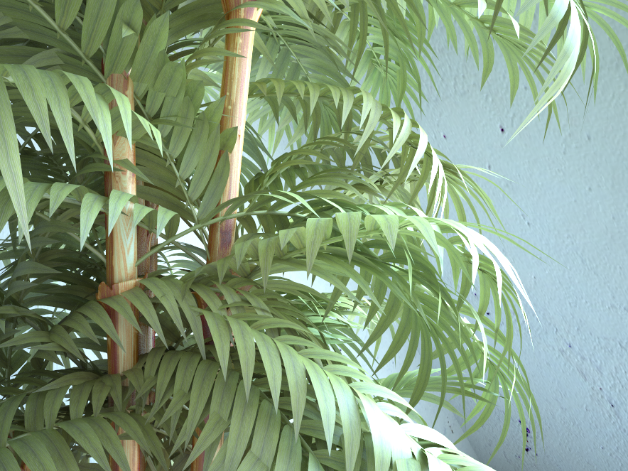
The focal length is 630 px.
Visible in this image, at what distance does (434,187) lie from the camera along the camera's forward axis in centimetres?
64

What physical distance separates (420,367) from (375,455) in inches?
9.6

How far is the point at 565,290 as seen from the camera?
5.17ft

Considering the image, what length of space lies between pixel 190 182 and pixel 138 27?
0.19 metres

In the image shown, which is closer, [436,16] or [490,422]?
[436,16]

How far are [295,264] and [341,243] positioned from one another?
122mm

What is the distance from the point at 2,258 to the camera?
68cm

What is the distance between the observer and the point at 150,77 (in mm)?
490

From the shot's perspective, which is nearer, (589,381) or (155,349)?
(155,349)

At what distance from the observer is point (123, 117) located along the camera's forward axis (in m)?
0.39

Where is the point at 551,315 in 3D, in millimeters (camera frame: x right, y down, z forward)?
(621, 208, 1664)

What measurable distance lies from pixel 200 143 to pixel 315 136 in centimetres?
20

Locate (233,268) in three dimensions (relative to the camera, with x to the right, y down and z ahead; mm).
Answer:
(-67, 28, 525)

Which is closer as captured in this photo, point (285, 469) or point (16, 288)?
point (285, 469)

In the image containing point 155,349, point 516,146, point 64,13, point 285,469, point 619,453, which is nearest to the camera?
point 285,469

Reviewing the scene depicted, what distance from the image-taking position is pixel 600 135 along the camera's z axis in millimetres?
1256

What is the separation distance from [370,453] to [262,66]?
51 cm

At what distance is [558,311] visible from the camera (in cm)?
164

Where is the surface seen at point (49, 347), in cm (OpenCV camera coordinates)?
(-20, 8, 47)

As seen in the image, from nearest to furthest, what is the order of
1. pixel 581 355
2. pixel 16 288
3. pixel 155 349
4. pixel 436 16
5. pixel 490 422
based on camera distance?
pixel 16 288, pixel 155 349, pixel 436 16, pixel 581 355, pixel 490 422

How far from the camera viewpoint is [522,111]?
1.34 m

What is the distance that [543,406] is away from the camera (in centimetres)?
194

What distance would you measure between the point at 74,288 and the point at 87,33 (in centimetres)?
27
